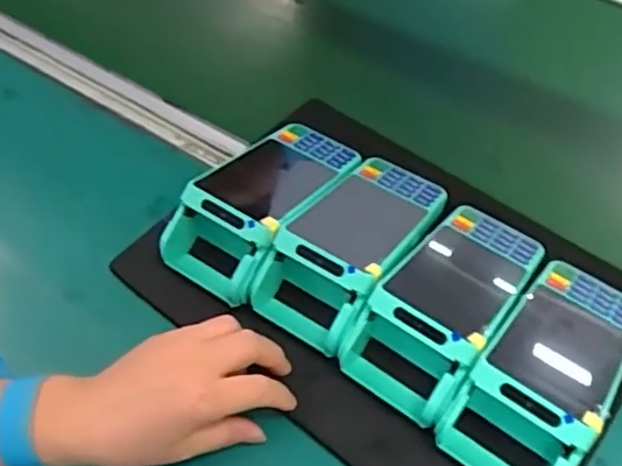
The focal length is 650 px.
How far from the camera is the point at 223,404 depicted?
385 mm

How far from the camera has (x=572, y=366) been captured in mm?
453

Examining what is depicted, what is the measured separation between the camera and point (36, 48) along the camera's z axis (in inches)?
25.86

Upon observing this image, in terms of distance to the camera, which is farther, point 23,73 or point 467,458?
point 23,73

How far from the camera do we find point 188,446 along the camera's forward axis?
392 millimetres

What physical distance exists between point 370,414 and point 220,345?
0.110 m

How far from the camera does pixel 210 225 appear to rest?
0.486 meters

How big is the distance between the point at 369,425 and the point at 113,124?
36.3 centimetres

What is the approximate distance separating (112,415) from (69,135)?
0.330 m

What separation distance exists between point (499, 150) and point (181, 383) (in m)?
0.412

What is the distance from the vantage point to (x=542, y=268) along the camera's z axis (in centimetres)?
46.8

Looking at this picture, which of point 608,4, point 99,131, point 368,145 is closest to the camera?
point 368,145

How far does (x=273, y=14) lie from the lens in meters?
0.745

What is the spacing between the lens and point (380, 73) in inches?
27.00

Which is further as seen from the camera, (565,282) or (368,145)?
(368,145)

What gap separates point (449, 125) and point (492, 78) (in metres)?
0.061

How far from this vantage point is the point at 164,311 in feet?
1.560

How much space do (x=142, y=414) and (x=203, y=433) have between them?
0.042m

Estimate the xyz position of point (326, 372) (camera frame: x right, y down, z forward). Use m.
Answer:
(0.011, 0.095, 0.441)

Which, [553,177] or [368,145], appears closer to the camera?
[368,145]

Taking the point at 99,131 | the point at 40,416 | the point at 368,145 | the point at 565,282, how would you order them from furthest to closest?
the point at 99,131 > the point at 368,145 > the point at 565,282 > the point at 40,416

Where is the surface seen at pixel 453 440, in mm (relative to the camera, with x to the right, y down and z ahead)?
(89, 130, 405)

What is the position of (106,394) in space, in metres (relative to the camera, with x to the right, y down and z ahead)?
(-0.120, 0.095, 0.380)
